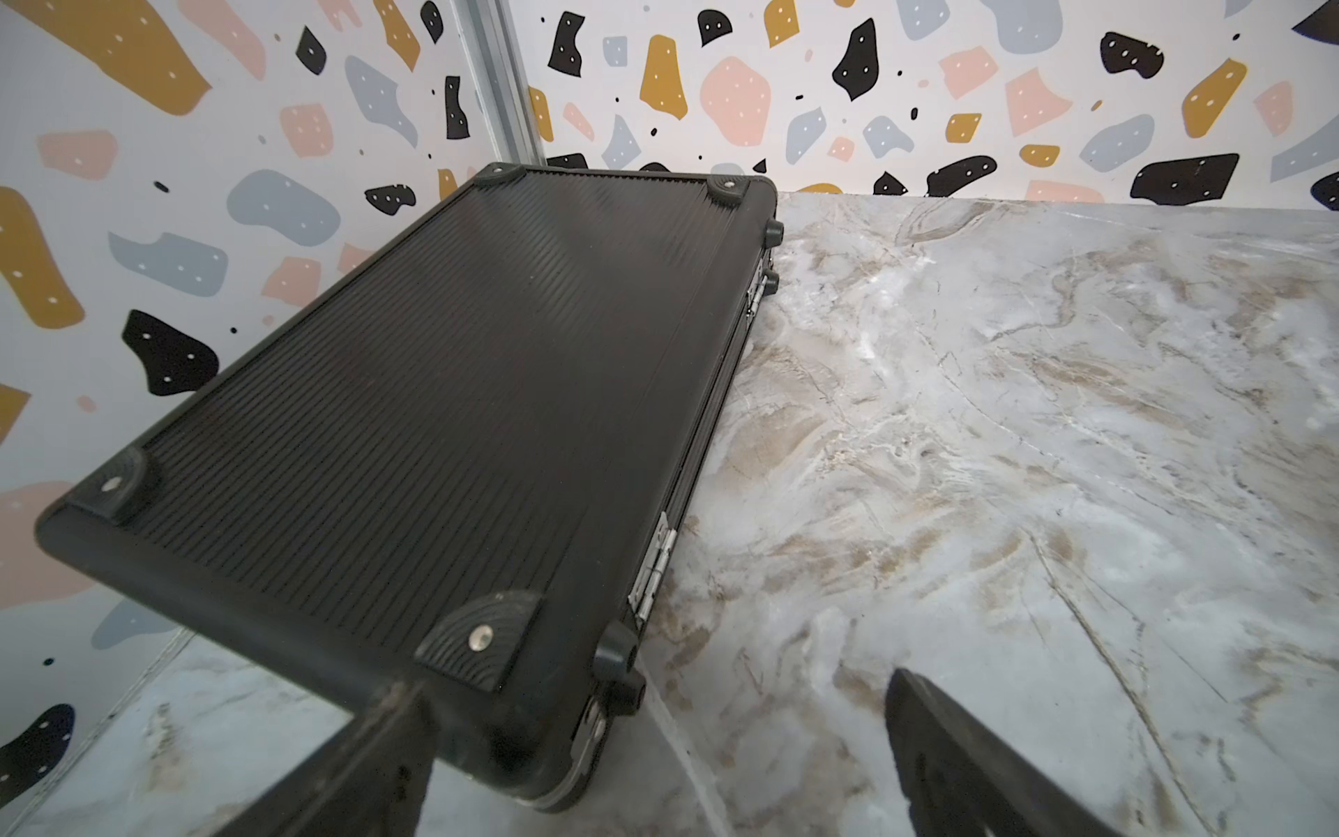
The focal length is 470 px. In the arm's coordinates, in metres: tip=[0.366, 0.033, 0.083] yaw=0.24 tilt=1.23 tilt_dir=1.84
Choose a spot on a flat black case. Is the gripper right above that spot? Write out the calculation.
Flat black case: at (434, 406)
Spot straight below the gripper: (681, 779)
Error right in the image ≈ -0.089 m
Error up in the image ≈ 0.102 m
Image right, in the arm's axes = (cos(yaw), sin(yaw)) = (cos(0.24), sin(0.24)) = (0.971, 0.238)
Image up, in the arm's axes = (-sin(yaw), cos(yaw)) = (-0.238, 0.971)
Move = error right × image right + error up × image up = -0.089 × (0.971, 0.238) + 0.102 × (-0.238, 0.971) = (-0.111, 0.078) m
New position = tip + move = (0.366, 0.033) + (-0.111, 0.078) = (0.255, 0.111) m
Length of the move = √((-0.111)² + 0.078²) = 0.136 m
Lined up (within 0.02 m)? 0.136 ≥ 0.02, so no
